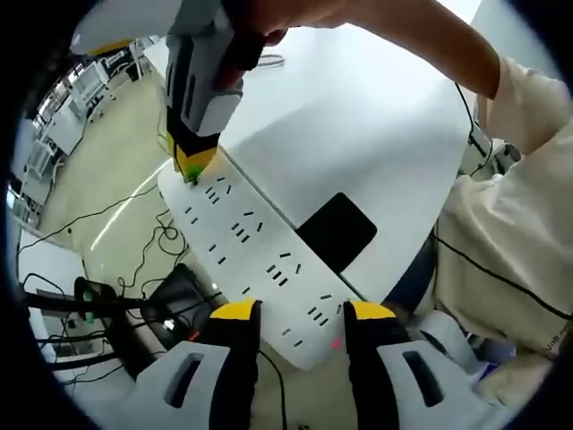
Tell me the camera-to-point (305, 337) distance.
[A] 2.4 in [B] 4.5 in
[B]

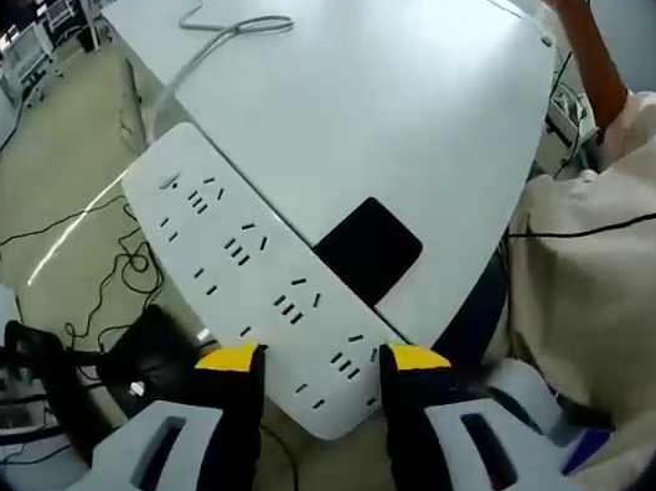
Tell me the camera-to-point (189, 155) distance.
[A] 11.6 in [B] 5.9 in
[B]

